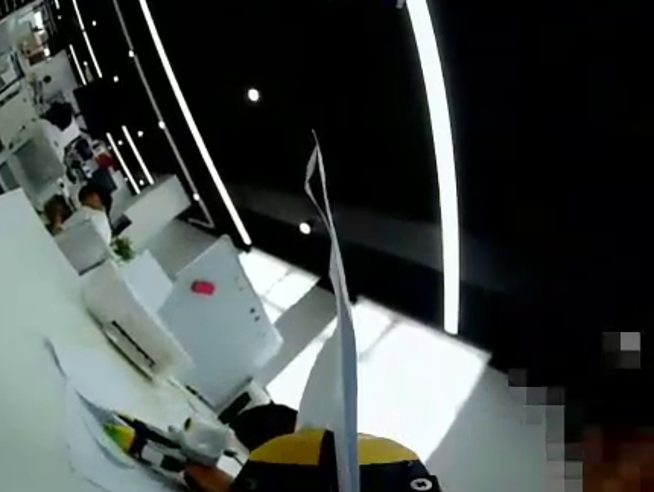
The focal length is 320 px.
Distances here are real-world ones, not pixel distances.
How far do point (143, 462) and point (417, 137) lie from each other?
262.4cm

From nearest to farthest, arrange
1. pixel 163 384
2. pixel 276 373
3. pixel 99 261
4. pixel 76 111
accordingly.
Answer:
1. pixel 163 384
2. pixel 99 261
3. pixel 76 111
4. pixel 276 373

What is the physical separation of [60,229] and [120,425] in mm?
1647

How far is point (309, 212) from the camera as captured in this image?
13.112ft

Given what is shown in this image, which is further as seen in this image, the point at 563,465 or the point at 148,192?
the point at 148,192

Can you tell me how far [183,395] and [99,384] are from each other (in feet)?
2.645

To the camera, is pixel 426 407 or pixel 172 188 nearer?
pixel 426 407

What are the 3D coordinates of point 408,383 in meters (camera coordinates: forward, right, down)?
(2.880, 0.810, 1.329)

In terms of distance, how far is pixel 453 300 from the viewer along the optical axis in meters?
2.554

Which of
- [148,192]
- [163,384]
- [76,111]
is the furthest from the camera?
[148,192]

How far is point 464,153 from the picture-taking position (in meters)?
2.185

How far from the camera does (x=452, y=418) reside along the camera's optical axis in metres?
2.433

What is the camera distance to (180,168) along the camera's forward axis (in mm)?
5735

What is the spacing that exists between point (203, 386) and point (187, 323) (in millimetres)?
443

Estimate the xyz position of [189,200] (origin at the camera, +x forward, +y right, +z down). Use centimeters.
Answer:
(615.0, -281.6, -99.3)

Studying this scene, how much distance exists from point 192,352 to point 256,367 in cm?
51.3

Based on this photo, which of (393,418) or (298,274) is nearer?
(393,418)

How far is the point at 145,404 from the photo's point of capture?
0.589 meters

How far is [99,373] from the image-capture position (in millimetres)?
468

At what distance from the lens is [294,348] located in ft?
11.806

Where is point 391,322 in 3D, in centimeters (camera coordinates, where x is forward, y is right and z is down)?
(358.5, 75.1, 86.9)

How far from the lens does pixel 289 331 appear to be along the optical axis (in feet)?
12.598

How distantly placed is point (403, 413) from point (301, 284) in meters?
2.420
